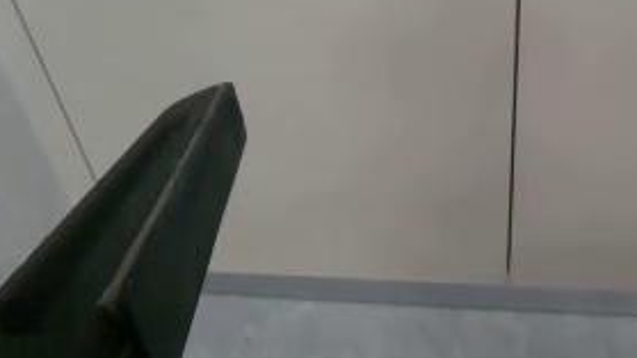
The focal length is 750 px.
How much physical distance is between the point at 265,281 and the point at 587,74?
0.494 metres

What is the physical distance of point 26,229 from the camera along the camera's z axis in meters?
0.737

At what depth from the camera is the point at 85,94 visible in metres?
0.691

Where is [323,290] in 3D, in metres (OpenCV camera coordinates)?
(0.009, 0.134, 0.902)

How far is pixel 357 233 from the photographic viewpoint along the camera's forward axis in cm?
74.2

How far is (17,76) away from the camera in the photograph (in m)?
0.694

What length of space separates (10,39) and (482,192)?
42.6 cm

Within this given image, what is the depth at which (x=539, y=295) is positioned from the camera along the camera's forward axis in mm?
821

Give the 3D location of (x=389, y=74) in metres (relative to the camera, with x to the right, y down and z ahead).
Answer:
(0.058, -0.085, 0.600)

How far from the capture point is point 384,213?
71.6 cm

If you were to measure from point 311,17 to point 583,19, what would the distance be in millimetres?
209

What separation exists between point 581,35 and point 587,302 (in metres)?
0.398

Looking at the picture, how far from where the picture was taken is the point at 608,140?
1.949ft

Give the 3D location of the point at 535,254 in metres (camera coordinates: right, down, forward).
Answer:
(0.215, 0.077, 0.712)

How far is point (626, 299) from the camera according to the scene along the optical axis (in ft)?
2.621

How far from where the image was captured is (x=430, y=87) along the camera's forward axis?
0.600m
